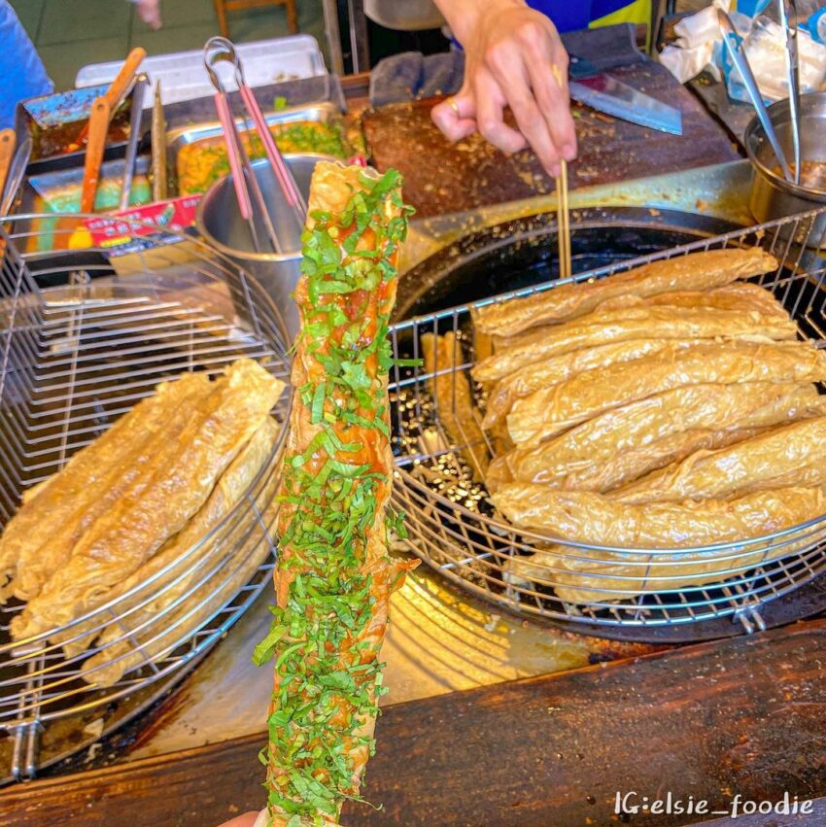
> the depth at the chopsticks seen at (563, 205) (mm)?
The chopsticks seen at (563, 205) sits about 840 millimeters away.
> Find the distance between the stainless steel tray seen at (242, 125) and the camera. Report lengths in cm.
About 111.5 centimeters.
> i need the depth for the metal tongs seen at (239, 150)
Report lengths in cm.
83.1 centimeters, roughly.
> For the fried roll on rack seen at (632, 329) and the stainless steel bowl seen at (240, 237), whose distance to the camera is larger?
My answer is the stainless steel bowl.
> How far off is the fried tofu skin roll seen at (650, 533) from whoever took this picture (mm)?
Around 685 millimeters.
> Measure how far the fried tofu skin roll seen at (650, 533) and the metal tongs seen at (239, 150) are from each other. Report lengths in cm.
roughly 42.9 centimeters
